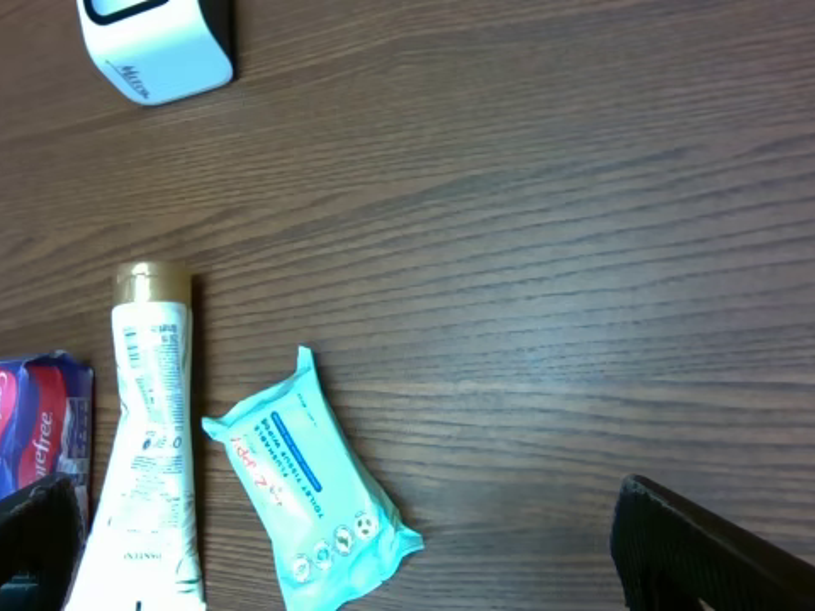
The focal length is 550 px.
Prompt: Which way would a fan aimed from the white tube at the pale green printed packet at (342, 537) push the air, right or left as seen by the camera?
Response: right

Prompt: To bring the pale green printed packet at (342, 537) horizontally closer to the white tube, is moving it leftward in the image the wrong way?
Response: no

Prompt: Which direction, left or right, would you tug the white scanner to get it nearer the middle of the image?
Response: right

